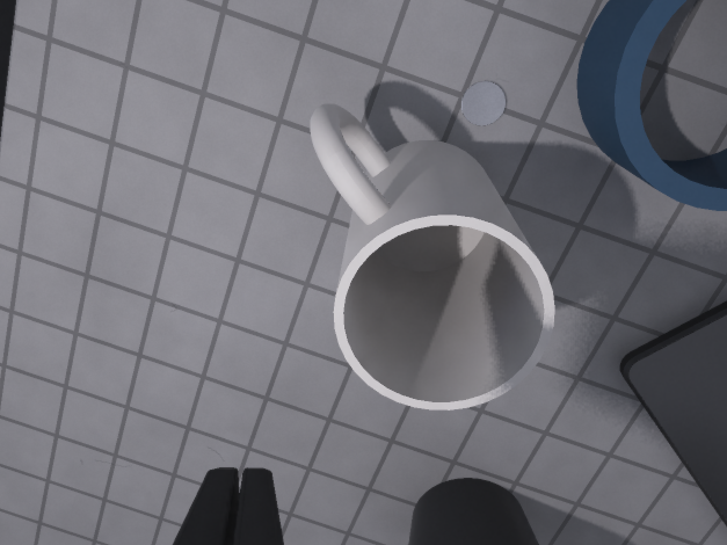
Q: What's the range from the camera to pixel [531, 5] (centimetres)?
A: 25.8 centimetres.
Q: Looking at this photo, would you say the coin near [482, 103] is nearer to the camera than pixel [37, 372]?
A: Yes.
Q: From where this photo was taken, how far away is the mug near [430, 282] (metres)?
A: 0.288 metres.
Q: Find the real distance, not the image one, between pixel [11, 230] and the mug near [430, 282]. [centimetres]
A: 21.3 centimetres.
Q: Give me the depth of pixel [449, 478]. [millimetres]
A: 351 millimetres.
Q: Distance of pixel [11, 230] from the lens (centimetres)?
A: 30.4 centimetres.
